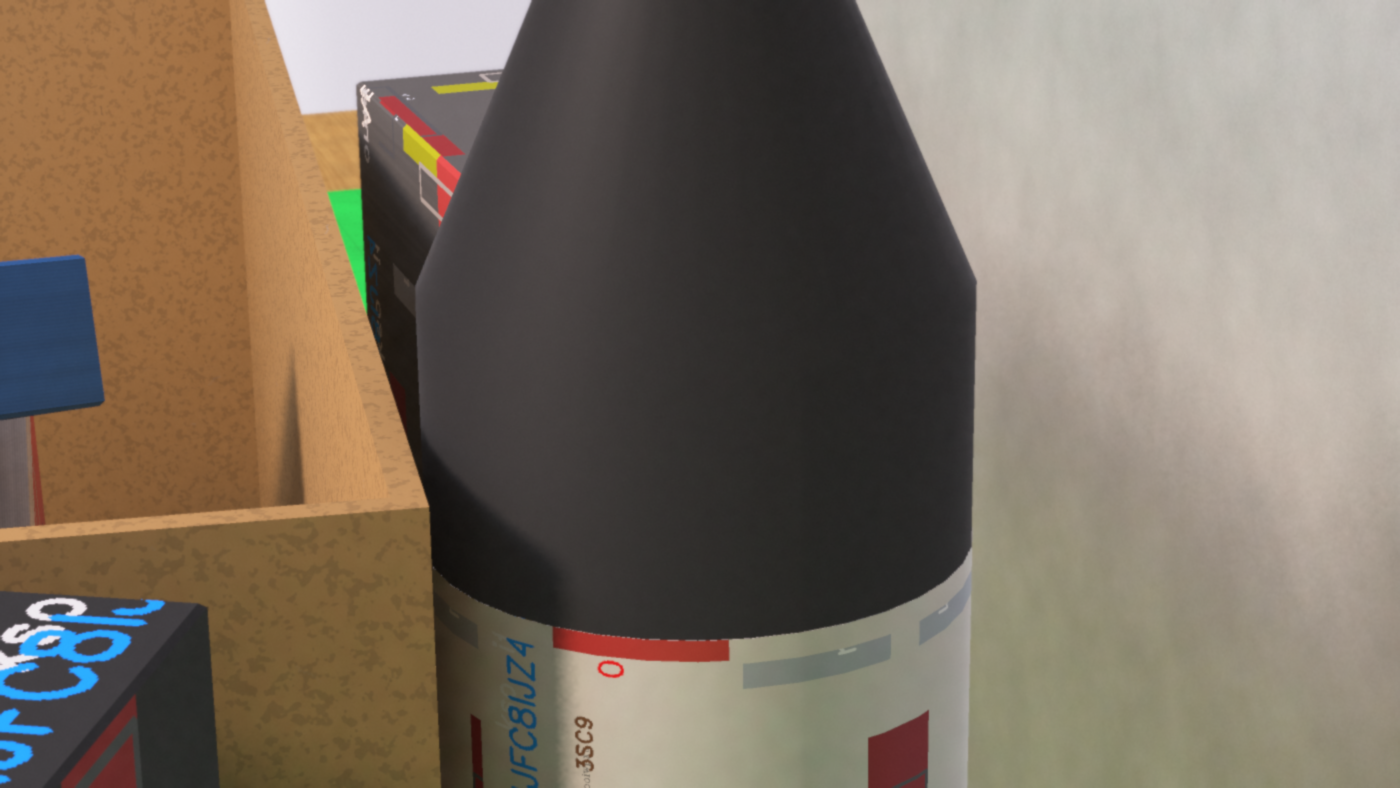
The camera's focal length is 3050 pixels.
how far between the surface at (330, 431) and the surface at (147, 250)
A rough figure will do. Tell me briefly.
Roughly 29 centimeters in a straight line.

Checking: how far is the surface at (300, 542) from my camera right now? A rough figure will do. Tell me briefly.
The camera is 38 centimeters from the surface at (300, 542).

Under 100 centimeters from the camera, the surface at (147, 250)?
Yep

